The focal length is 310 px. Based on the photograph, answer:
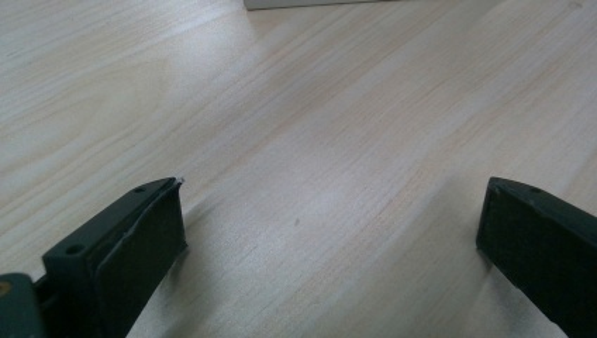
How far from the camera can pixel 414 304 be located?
9.1cm

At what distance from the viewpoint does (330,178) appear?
4.29 inches

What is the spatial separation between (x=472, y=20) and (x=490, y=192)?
0.108 m

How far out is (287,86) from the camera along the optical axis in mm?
128

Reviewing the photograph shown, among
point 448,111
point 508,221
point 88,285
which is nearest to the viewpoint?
point 88,285

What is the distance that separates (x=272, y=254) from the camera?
9.7cm

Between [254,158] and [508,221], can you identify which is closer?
[508,221]

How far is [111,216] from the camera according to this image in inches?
2.57

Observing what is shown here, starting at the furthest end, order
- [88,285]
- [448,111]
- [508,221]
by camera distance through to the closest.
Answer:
[448,111], [508,221], [88,285]

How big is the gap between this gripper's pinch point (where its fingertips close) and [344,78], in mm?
50

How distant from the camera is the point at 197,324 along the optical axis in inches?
3.48

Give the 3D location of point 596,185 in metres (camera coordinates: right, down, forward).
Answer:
(0.106, 0.006, 0.108)

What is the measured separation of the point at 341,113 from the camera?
122 millimetres

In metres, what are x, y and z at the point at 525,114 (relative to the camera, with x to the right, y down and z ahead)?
(0.091, -0.022, 0.121)

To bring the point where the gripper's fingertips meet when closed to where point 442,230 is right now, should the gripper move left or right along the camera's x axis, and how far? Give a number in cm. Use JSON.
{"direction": "right", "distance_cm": 3.8}

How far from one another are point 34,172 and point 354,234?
116 millimetres

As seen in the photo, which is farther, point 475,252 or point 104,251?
point 475,252

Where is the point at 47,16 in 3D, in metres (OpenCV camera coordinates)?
(-0.122, -0.074, 0.147)

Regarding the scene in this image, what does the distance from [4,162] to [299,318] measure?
0.120m

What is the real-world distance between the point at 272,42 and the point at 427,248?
0.107 meters

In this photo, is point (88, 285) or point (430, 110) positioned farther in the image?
point (430, 110)

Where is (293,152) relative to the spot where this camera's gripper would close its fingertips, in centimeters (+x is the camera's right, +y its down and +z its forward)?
(-1.1, -1.4, 0.0)

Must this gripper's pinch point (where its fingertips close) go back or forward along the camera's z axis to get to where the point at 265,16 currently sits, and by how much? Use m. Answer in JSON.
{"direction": "forward", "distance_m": 0.034}

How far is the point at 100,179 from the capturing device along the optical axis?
0.109 meters

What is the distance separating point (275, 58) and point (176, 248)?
0.089 meters

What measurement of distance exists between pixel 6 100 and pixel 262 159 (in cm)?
11.0

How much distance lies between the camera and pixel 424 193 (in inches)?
4.19
